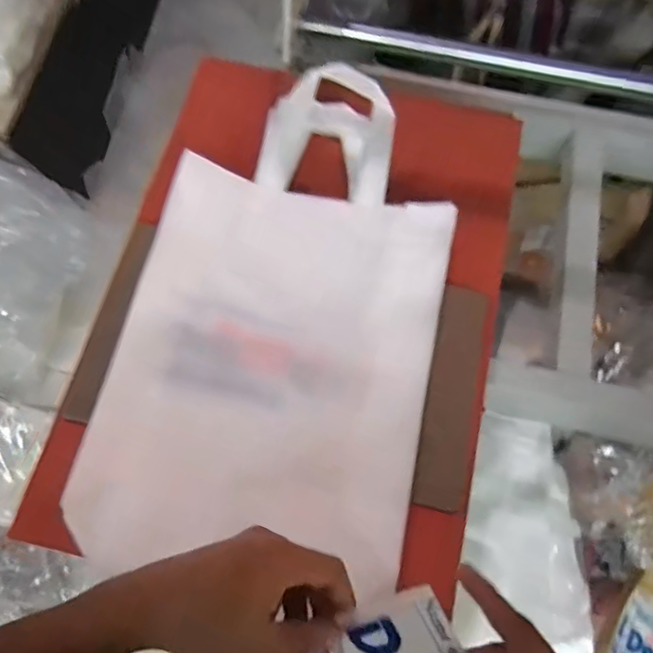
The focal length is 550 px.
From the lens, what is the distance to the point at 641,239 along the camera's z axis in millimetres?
1578

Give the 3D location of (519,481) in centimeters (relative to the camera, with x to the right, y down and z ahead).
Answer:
(30.7, 25.0, 90.1)

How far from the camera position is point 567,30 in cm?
174.5

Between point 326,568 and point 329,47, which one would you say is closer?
point 326,568

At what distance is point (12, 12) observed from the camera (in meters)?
1.164

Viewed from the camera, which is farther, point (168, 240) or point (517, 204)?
point (517, 204)

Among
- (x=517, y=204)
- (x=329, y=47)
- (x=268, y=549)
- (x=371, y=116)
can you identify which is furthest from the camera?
(x=517, y=204)

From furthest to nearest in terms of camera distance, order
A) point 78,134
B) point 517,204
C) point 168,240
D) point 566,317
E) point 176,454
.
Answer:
point 78,134 > point 517,204 > point 566,317 > point 168,240 > point 176,454

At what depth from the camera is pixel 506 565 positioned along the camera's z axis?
0.815m

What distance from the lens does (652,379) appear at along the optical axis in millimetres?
1053

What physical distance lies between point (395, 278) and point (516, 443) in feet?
1.685

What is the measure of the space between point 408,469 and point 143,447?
0.796ft

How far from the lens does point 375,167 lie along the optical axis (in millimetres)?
622

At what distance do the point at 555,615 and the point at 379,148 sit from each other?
2.274ft

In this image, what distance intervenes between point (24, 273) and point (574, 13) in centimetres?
166.2

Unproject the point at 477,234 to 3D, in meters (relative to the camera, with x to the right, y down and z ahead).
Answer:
(0.166, -0.100, 0.644)

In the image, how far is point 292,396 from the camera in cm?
54.1

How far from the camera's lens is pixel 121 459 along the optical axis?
0.479 meters

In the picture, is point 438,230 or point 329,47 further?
point 329,47

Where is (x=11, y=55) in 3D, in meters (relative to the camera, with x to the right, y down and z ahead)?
(-0.678, -0.581, 1.188)

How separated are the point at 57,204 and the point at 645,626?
1.351 meters

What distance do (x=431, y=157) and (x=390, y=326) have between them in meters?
0.246

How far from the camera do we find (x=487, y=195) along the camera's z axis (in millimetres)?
668
